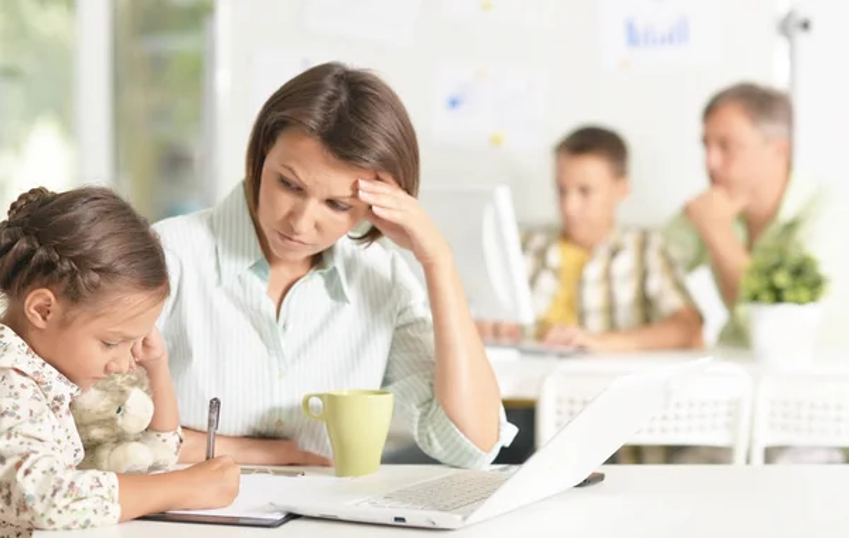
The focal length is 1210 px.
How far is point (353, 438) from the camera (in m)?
1.394
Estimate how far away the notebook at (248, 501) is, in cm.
121.6
